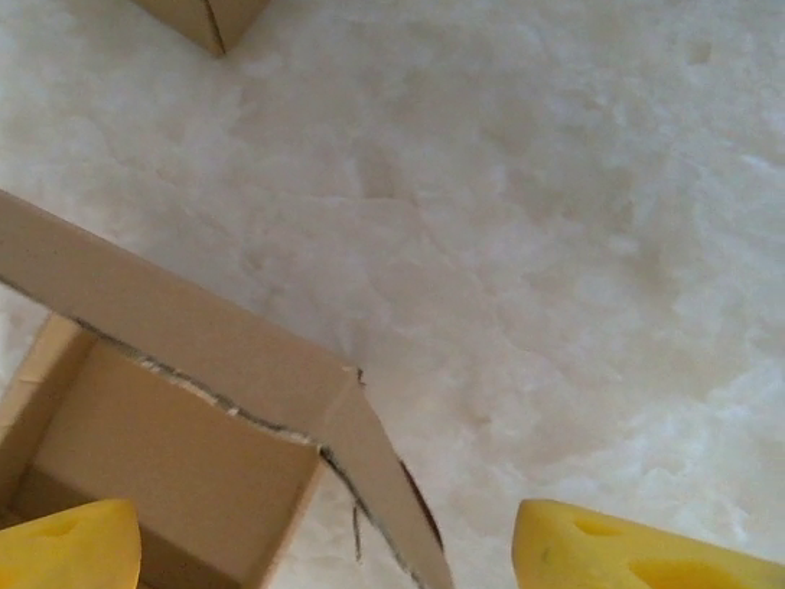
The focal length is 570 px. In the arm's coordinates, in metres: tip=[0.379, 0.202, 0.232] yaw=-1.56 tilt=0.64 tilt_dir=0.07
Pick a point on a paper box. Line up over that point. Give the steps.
Paper box: at (155, 394)
Where the gripper would land: (342, 452)
Error right in the image: about -0.106 m
Error up in the image: about 0.032 m
Image right, in the arm's axes = (cos(yaw), sin(yaw)) = (cos(-1.56), sin(-1.56)) = (0.011, -1.000)
Image up, in the arm's axes = (-sin(yaw), cos(yaw)) = (1.000, 0.011)
Move = error right * image right + error up * image up = -0.106 * (0.011, -1.000) + 0.032 * (1.000, 0.011) = (0.031, 0.106) m
New position = tip + move = (0.379, 0.202) + (0.031, 0.106) = (0.410, 0.308) m
Length of the move = sqrt(0.031^2 + 0.106^2) = 0.110 m
Already lined up (within 0.02 m)? 0.110 >= 0.02, so no
